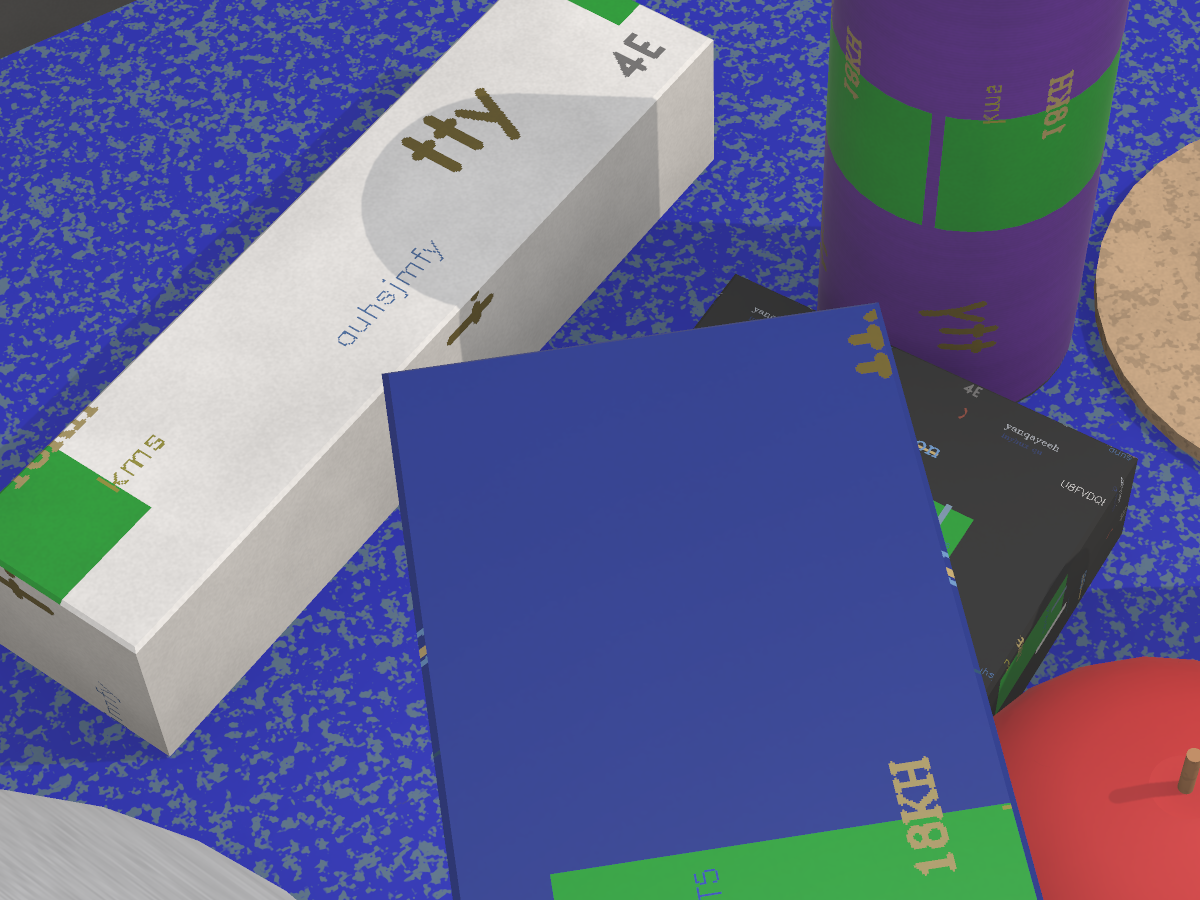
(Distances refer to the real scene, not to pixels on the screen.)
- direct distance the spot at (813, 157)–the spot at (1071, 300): 8.2 cm.
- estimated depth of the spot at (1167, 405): 55.4 cm.
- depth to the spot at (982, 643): 49.5 cm.
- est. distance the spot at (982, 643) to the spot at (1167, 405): 8.6 cm.
